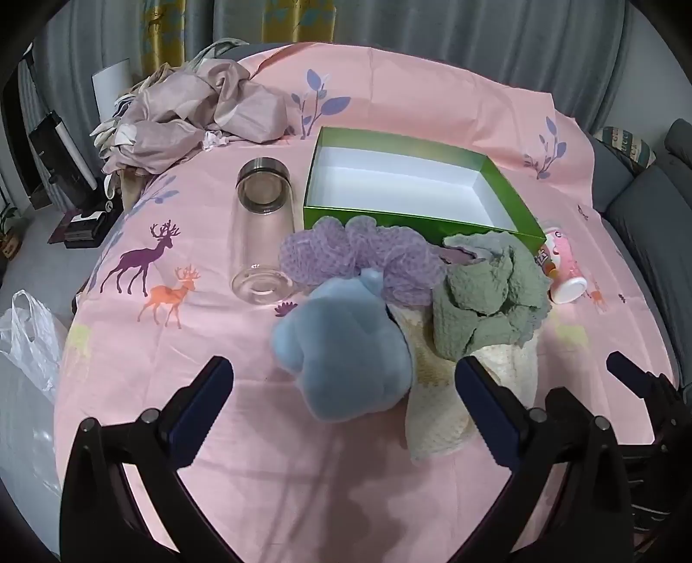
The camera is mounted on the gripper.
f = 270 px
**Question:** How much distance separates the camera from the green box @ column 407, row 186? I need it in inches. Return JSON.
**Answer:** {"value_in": 14.5}

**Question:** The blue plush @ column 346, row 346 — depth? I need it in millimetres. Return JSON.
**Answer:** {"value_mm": 135}

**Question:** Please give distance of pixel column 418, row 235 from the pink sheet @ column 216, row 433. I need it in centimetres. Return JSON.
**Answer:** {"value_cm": 19.7}

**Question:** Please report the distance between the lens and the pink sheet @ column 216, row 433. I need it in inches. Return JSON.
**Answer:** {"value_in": 6.2}

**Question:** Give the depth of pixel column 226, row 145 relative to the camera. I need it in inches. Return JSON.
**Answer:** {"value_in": 15.5}

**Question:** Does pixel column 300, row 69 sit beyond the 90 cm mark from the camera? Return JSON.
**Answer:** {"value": false}

